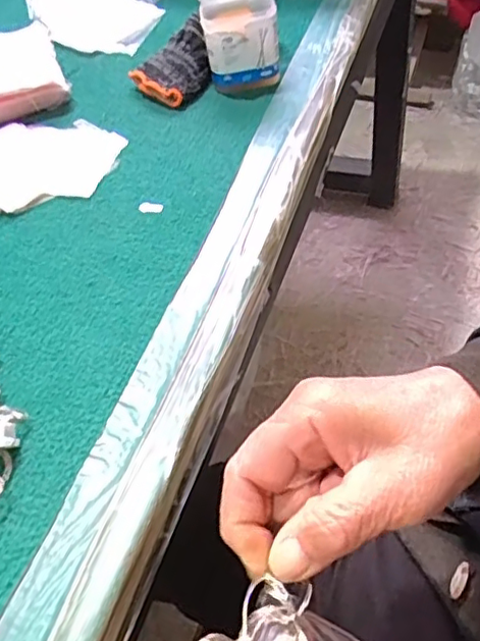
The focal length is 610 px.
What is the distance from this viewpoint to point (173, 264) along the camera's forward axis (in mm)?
427

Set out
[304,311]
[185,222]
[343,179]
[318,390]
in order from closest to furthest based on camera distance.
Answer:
[318,390] → [185,222] → [304,311] → [343,179]

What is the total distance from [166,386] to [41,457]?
3.10 inches

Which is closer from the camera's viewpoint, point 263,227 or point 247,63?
point 263,227

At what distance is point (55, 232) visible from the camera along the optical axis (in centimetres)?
46.1

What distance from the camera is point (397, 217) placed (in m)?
1.255

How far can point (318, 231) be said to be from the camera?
1256 millimetres

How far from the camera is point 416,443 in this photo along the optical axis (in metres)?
0.237

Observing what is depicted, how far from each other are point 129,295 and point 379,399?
0.216 m

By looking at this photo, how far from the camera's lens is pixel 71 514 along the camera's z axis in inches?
12.81

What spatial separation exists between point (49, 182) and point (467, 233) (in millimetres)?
946

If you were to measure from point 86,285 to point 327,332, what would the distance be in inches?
27.83

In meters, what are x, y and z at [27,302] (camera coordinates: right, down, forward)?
(-0.145, -0.013, 0.420)

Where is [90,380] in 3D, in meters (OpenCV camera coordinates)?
(-0.091, 0.036, 0.374)

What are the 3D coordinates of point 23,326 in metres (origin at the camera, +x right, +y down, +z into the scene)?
(-0.142, 0.004, 0.406)

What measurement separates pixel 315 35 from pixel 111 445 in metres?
0.472

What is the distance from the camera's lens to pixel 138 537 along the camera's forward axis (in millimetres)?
313

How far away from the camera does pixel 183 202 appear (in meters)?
0.464

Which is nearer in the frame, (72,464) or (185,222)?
(72,464)

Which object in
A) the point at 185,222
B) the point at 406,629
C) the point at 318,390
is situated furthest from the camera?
the point at 185,222

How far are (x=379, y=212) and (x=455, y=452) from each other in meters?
1.105

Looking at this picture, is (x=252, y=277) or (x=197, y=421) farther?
(x=252, y=277)

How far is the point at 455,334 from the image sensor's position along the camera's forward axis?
1045mm
